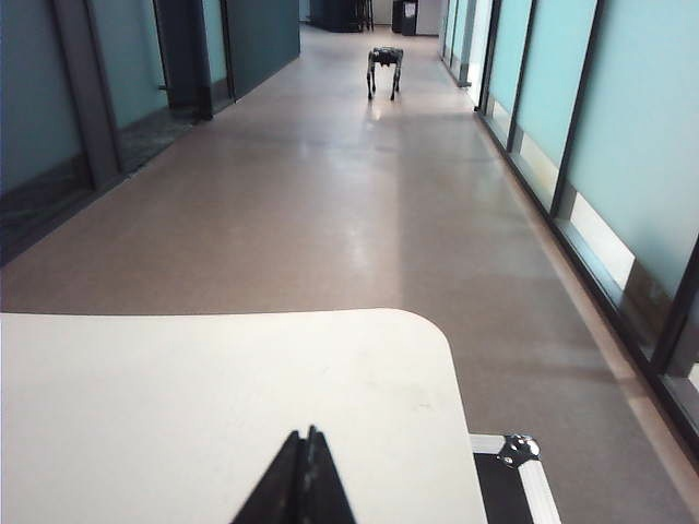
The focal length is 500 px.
In the real scene, the point at <275, 319> and the point at <250, 306> are separated by 1.4 m, point to point.
Looking through the camera, the point at <410, 116> is about 4.2 m away.
Of the pair the point at <127, 115> and the point at <407, 269>, the one farther out is the point at <127, 115>.
The estimated depth of the point at <275, 319> from the camera is 0.4 m.
Between the point at <240, 189> and the point at <250, 306>, the greater distance from the camera belongs to the point at <240, 189>.
